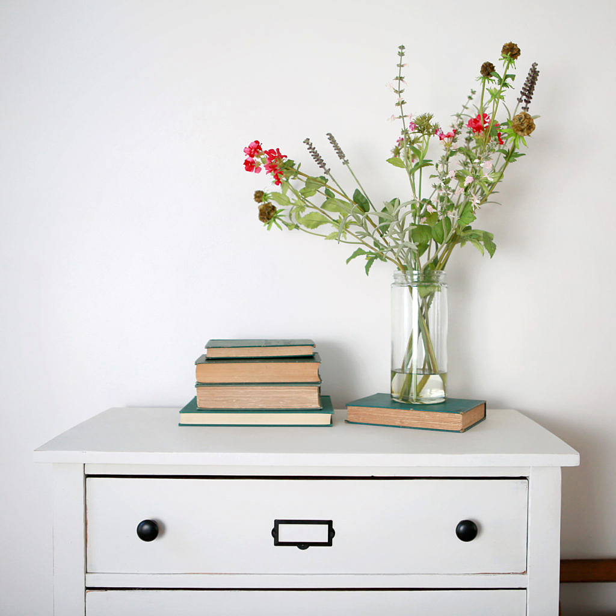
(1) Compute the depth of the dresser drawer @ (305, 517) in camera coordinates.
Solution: ~1.06 m
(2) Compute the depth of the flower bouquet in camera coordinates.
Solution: ~1.24 m
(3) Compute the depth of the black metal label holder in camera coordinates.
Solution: ~1.05 m
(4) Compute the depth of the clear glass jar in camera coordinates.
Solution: ~1.19 m
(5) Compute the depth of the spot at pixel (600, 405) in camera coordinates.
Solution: ~1.33 m
